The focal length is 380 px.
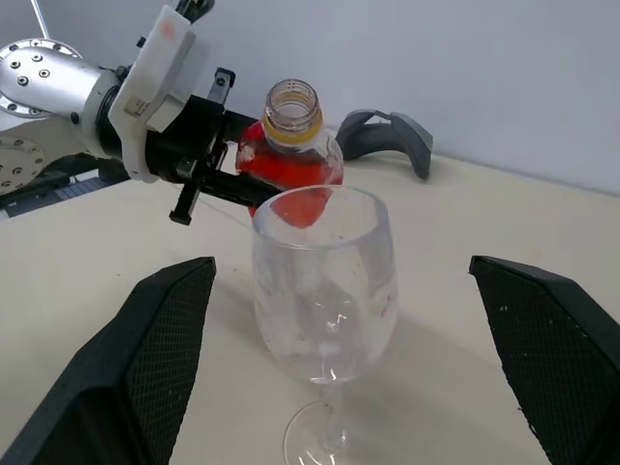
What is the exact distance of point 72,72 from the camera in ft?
0.737

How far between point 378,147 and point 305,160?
48.5 centimetres

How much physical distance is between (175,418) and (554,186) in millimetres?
654

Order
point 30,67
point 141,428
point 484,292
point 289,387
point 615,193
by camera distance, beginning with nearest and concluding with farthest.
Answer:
point 141,428 < point 484,292 < point 30,67 < point 289,387 < point 615,193

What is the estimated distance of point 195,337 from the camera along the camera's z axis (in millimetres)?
87

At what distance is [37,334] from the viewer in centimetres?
35.9

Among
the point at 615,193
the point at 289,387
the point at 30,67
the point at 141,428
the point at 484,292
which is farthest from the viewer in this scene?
the point at 615,193

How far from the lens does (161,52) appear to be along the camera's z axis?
172 mm

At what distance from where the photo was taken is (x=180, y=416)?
7.7 centimetres

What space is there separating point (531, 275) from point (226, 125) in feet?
0.662

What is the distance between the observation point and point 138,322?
0.066 m

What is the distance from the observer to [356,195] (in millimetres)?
187

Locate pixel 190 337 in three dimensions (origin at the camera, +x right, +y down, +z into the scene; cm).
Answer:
(-2.5, 2.3, 8.3)

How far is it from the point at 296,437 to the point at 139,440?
22.9cm

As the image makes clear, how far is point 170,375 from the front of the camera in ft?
0.233

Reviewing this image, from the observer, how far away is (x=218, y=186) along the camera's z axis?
23.6 cm

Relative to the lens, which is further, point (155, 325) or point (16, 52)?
point (16, 52)

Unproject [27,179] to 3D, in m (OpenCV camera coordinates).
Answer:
(-0.179, -0.035, 0.246)

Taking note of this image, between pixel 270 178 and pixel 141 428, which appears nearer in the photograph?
pixel 141 428

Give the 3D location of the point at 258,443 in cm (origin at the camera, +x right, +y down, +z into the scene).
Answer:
(-3.1, 14.5, 26.2)

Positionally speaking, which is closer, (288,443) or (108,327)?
(108,327)

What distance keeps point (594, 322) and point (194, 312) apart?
78mm

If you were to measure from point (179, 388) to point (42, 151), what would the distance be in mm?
227
